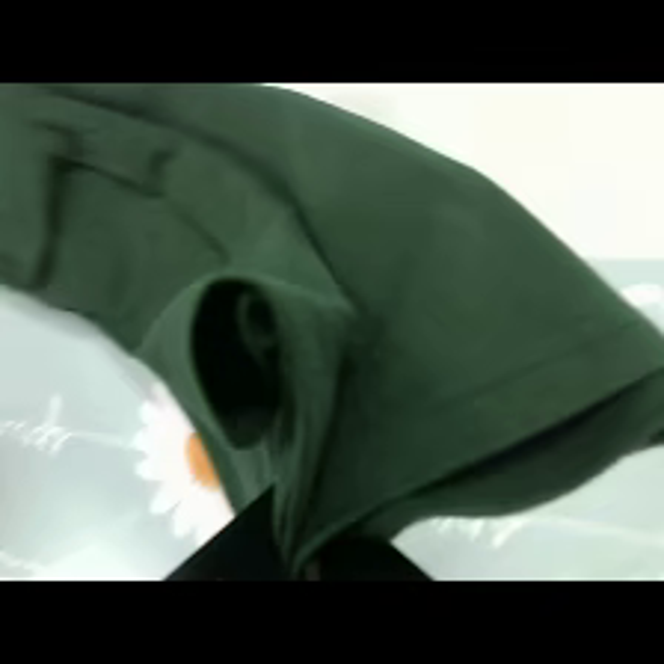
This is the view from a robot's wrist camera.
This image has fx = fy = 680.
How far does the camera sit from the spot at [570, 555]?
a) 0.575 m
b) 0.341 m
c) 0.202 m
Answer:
b) 0.341 m
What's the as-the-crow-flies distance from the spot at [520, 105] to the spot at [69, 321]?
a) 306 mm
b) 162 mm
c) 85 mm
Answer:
a) 306 mm
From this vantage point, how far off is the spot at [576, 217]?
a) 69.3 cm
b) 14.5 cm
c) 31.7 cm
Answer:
c) 31.7 cm
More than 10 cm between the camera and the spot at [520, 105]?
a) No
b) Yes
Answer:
b) Yes
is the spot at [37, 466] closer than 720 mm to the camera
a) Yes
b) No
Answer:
a) Yes
